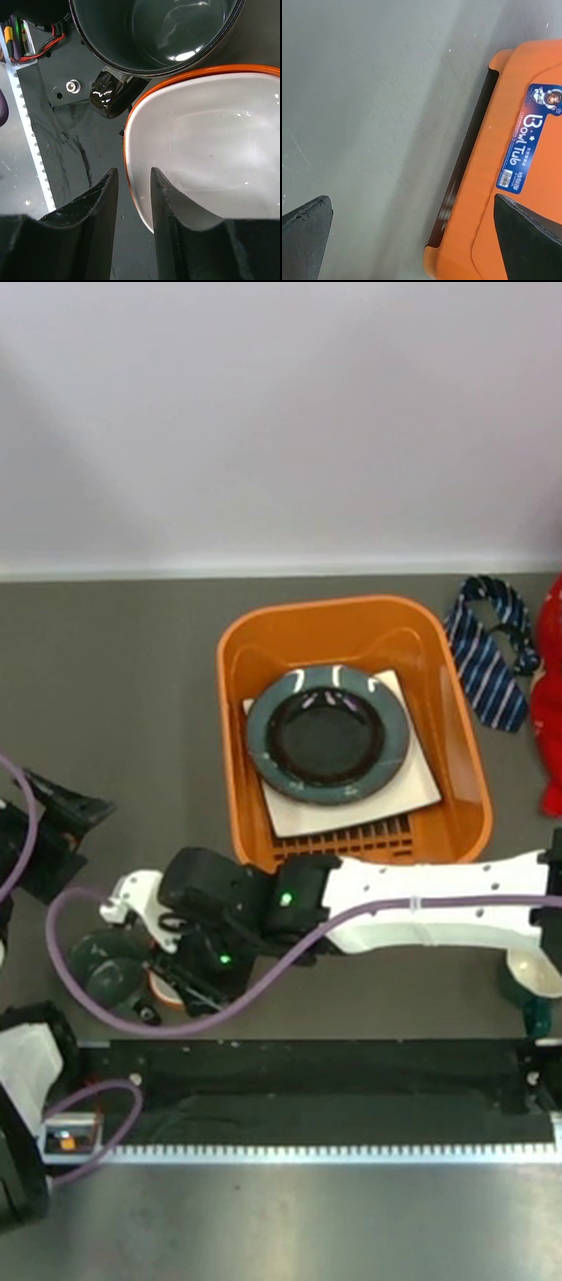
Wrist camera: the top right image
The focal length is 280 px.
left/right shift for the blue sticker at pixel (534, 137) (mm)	right: 126
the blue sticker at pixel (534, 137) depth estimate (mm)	285
